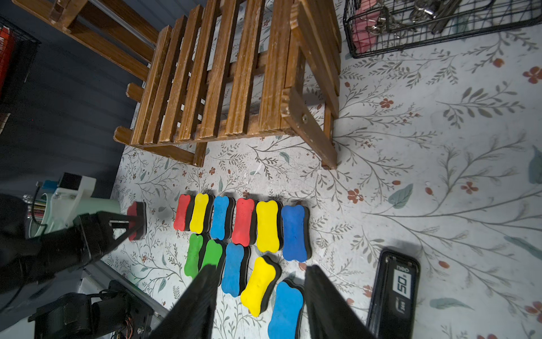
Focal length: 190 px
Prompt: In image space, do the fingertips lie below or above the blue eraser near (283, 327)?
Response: Above.

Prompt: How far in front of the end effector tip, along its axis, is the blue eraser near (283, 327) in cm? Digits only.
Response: 7.2

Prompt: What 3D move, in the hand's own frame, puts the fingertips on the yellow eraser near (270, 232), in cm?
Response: 0.9 right; 12.6 down; 15.5 forward

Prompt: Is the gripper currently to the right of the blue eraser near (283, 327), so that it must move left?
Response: No.

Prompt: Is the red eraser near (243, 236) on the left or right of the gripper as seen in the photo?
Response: left

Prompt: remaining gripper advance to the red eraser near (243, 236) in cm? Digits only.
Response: 17.0

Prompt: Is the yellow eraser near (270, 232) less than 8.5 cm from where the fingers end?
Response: No.

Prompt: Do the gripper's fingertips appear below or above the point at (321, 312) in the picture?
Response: Above.

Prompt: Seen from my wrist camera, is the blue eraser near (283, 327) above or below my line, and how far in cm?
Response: 20.0 down

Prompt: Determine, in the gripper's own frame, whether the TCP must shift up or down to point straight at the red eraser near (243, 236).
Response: down

